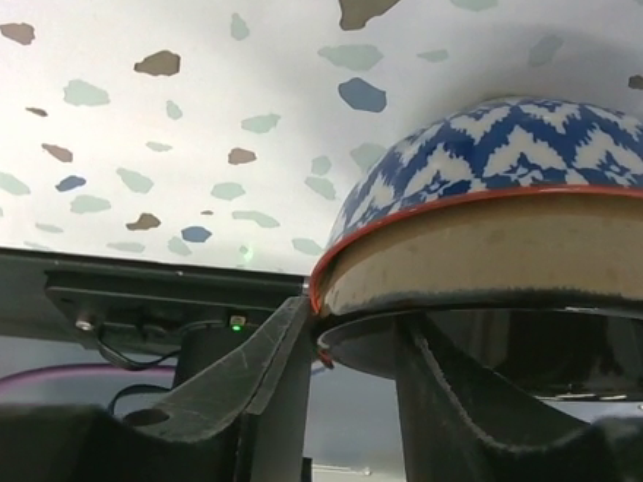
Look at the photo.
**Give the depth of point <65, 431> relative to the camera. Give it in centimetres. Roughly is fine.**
3 cm

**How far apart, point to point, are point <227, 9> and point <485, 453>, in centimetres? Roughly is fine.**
14 cm

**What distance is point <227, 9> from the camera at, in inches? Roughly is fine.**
6 in

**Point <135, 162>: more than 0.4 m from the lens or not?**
no

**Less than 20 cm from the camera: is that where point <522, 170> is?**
yes

